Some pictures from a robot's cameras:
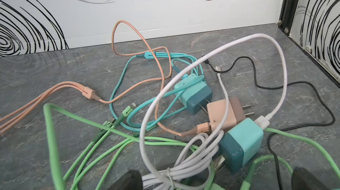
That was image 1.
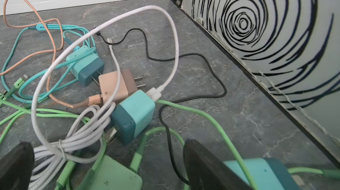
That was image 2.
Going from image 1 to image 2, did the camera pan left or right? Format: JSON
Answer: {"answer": "right"}
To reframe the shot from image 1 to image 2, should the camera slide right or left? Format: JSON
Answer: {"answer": "right"}
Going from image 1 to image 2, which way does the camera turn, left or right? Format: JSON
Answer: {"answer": "right"}
